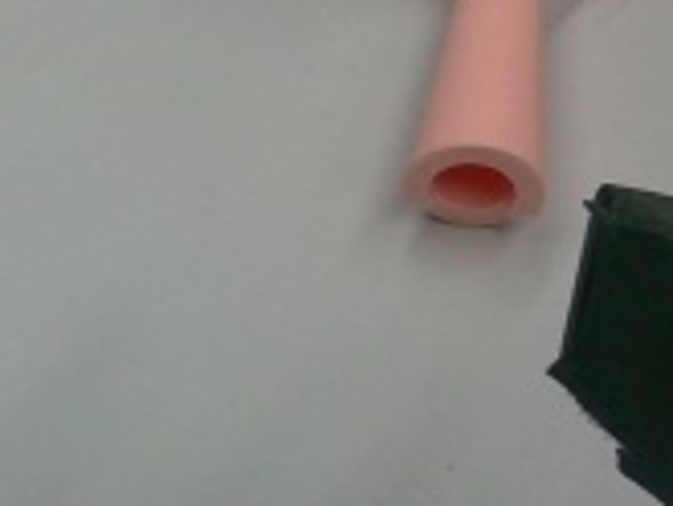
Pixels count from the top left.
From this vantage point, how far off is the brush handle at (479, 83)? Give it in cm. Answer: Looks like 22.0cm.
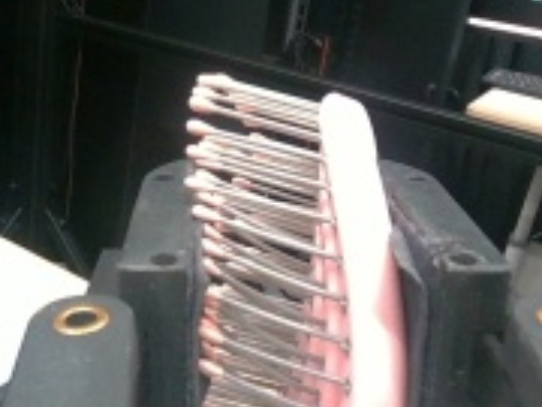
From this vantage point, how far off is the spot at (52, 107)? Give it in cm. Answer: Looks like 136.3cm.
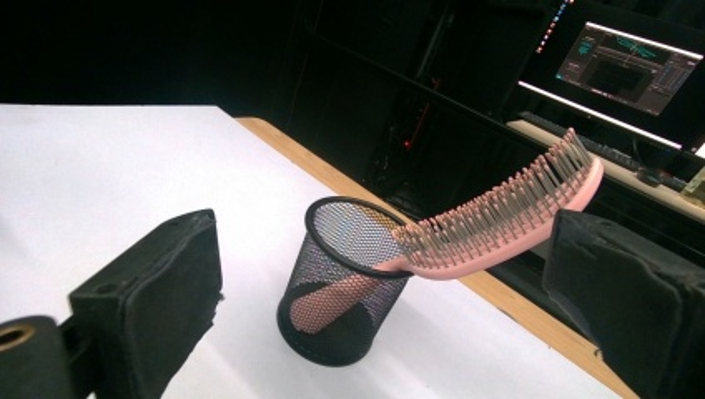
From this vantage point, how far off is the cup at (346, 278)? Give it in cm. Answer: Looks like 22.9cm.
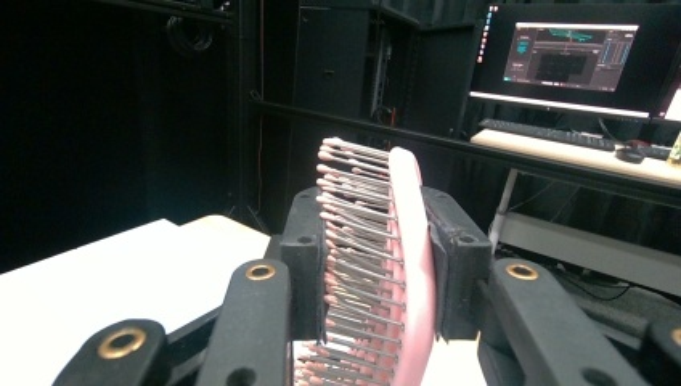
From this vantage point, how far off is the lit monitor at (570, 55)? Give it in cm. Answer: Looks like 121.6cm.
